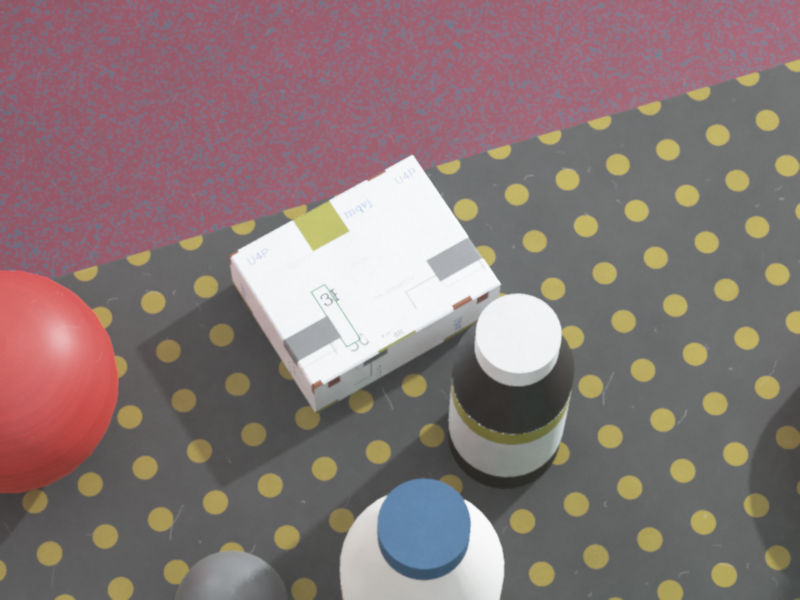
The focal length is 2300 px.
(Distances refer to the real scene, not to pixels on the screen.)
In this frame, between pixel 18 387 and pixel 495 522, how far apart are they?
193mm

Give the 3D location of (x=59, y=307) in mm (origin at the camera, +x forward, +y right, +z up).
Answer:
(855, -127, -3)

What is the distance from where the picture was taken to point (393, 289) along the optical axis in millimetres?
901

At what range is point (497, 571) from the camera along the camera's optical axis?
2.524 ft

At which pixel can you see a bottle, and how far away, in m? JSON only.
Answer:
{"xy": [510, 393], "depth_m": 0.821}

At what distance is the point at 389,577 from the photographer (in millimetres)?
747

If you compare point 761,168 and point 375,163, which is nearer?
point 761,168

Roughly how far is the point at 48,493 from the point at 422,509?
0.722 feet

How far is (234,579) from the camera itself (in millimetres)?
842

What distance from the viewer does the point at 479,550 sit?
0.757 m

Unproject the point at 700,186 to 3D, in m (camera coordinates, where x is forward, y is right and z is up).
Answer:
(0.952, 0.124, 0.047)

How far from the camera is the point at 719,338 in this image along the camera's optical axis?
92.5 centimetres

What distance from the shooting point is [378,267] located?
905 mm

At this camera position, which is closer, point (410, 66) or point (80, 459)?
point (80, 459)

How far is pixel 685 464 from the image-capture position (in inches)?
35.61

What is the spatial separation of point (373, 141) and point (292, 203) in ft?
0.261

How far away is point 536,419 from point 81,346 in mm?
171

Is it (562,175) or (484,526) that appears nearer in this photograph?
(484,526)
